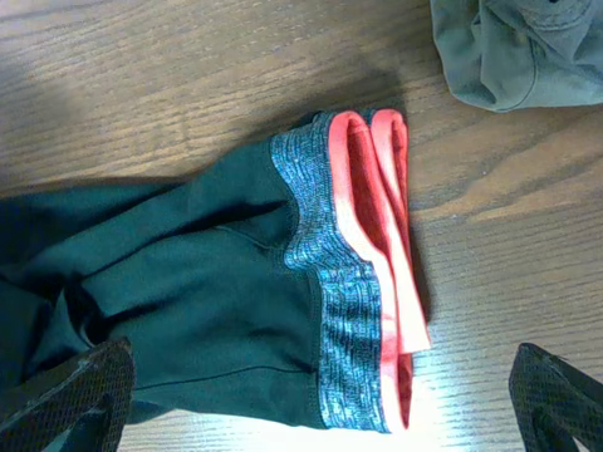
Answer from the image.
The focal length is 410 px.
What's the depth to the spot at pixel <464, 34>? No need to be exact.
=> About 22cm.
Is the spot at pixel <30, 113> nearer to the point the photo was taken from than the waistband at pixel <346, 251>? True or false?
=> False.
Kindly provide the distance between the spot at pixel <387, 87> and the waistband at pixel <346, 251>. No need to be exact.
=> About 11cm.
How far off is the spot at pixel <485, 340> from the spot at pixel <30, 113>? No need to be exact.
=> About 36cm.
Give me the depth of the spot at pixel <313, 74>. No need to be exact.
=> About 26cm.
